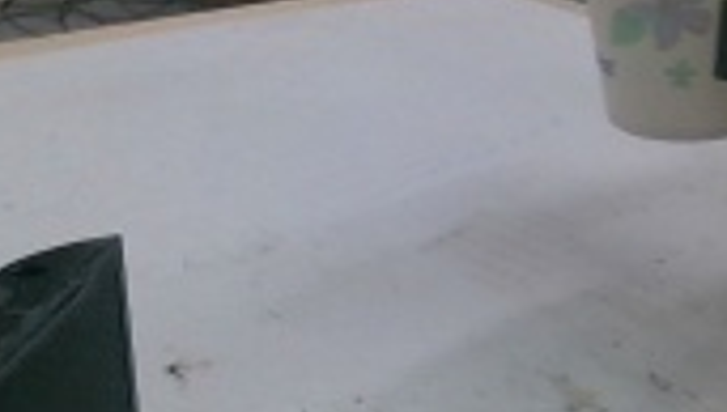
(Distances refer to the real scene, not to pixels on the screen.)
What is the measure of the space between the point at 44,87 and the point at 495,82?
0.238 metres

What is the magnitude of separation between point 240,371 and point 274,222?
0.091 meters

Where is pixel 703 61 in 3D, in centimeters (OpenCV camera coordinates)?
(9.8, -4.1, 26.7)

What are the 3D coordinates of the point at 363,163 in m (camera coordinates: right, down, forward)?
(0.000, -0.018, 0.400)

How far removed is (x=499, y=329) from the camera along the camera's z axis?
297 mm

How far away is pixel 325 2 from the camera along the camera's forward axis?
621mm

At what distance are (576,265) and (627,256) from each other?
2.6 centimetres

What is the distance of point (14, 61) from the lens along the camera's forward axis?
456 mm

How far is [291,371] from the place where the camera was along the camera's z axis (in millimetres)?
263

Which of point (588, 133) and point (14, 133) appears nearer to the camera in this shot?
point (14, 133)

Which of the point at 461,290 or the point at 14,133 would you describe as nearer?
the point at 461,290

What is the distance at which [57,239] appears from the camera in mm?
312

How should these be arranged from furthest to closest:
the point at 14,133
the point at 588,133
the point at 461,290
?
1. the point at 588,133
2. the point at 14,133
3. the point at 461,290

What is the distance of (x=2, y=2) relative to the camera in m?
2.590

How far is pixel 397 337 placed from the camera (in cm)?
28.5

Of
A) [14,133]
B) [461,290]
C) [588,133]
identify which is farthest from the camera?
[588,133]

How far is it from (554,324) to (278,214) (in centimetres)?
11.2

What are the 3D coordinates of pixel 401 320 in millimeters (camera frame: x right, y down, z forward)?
(12, 37, 294)

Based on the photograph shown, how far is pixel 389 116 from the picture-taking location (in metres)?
0.452

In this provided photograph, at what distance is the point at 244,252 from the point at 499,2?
1.400 ft

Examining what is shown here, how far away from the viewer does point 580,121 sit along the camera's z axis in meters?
0.483

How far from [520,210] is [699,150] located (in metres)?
0.143
